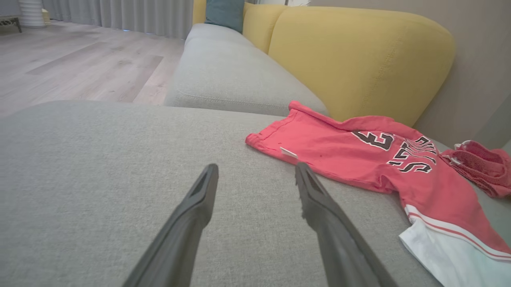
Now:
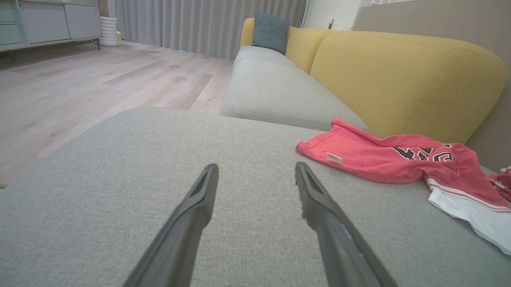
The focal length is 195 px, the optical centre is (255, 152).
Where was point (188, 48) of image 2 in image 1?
[133, 28]
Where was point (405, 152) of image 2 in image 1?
[366, 137]
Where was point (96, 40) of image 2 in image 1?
[15, 20]
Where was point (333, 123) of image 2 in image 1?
[290, 108]
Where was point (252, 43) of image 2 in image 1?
[205, 20]
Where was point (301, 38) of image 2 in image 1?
[257, 14]
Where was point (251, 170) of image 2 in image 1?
[185, 179]
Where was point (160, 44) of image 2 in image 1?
[99, 24]
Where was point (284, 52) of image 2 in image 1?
[241, 31]
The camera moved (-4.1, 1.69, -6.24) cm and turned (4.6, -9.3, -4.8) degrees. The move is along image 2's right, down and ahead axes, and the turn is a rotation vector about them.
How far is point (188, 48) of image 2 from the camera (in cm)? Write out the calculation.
Match in image 1: (133, 28)
Lens distortion: too large to triangulate
Estimated depth ~ 337.2 cm
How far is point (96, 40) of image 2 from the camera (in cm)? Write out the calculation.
Match in image 1: (15, 20)
Lens distortion: too large to triangulate
Estimated depth ~ 235.4 cm
